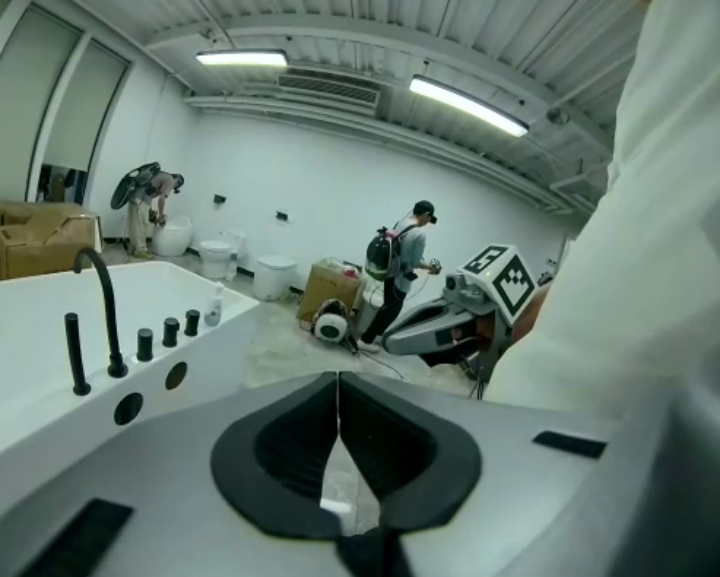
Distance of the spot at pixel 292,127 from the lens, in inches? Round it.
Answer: The range from the camera to the spot at pixel 292,127 is 104 in.
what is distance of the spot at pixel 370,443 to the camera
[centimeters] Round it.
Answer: The spot at pixel 370,443 lies at roughly 9 cm from the camera.
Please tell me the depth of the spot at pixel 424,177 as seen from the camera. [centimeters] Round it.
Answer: Along the camera's viewing axis, the spot at pixel 424,177 is 286 cm out.
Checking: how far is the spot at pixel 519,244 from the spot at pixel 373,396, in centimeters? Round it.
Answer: The spot at pixel 519,244 and the spot at pixel 373,396 are 396 cm apart.
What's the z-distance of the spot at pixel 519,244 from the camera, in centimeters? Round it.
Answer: The spot at pixel 519,244 appears at a camera distance of 308 cm.
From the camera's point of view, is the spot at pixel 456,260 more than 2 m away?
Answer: Yes
